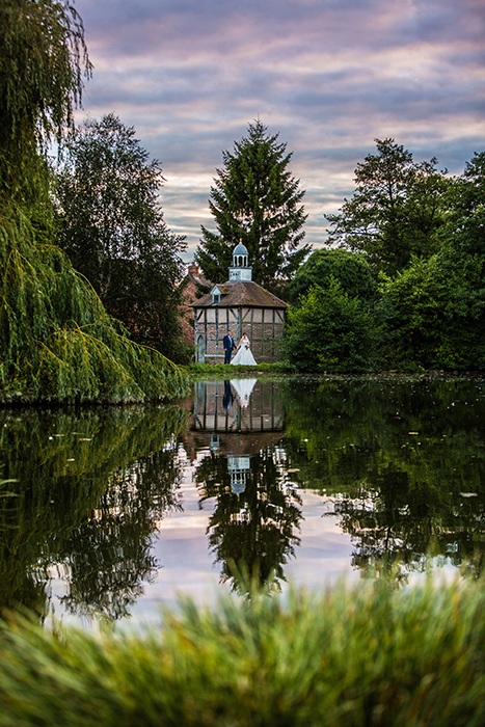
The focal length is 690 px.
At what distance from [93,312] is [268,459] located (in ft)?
22.8

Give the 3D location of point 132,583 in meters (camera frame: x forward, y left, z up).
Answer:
(3.71, 0.59, -1.18)

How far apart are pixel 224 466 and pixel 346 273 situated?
32.5 meters

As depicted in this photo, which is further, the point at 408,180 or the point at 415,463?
the point at 408,180

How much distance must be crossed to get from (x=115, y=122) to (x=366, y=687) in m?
34.1

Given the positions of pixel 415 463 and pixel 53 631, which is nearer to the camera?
pixel 53 631

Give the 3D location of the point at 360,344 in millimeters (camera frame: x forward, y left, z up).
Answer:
(31703, -5443, 883)

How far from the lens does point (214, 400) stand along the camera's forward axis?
1731 cm

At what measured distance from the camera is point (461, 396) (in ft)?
59.5

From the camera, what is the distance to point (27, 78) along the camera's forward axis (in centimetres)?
961

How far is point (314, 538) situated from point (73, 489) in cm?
239

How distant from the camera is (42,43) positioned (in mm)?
9656

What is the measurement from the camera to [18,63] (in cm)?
950

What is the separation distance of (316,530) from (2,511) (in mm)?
2346

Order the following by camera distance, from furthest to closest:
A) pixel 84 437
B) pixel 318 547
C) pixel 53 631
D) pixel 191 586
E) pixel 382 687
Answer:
pixel 84 437
pixel 318 547
pixel 191 586
pixel 53 631
pixel 382 687

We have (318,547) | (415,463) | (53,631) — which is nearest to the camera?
(53,631)

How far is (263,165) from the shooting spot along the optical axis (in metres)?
50.8

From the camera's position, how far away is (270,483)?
21.4ft

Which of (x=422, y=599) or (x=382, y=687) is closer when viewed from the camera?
(x=382, y=687)

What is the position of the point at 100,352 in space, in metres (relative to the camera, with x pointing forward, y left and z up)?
(13.01, 2.68, 0.21)

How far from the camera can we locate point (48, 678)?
68.3 inches

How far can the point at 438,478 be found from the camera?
21.9ft

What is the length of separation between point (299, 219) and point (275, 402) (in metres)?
36.6
